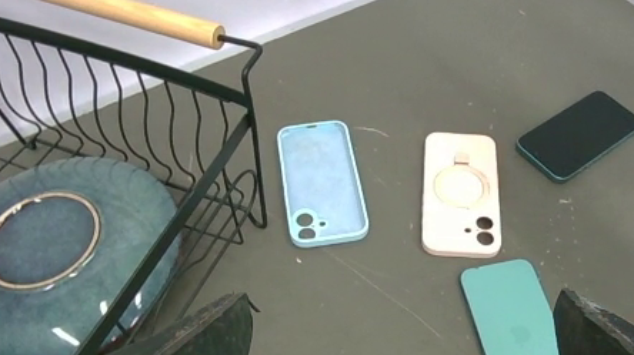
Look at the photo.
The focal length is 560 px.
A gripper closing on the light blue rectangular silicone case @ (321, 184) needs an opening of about 7.8 cm.
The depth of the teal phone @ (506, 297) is 50.2 cm.
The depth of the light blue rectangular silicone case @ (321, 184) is 56.9 cm.
